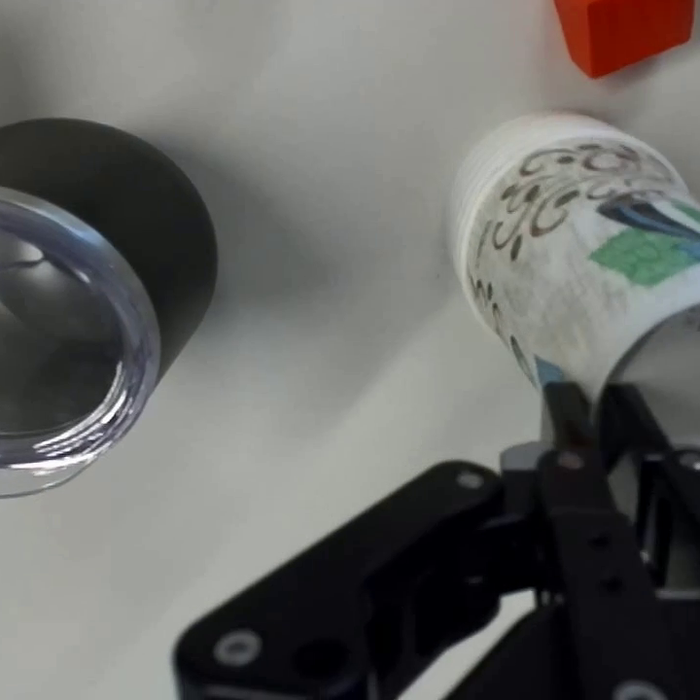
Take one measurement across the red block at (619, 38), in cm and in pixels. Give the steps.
True span ≈ 4.4 cm
Edge pixels: (566, 38), (688, 38)
Span in pixels = 688 - 566 = 122 px
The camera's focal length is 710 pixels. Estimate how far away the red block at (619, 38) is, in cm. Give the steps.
Distance = focal length · true span / span in pixels = 710 · 4.4 / 122 = 25.6 cm
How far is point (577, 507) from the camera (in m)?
0.108
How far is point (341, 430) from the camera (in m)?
0.339
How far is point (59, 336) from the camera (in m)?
0.187
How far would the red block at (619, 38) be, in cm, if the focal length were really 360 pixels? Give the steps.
Distance = focal length · true span / span in pixels = 360 · 4.4 / 122 = 13.0 cm
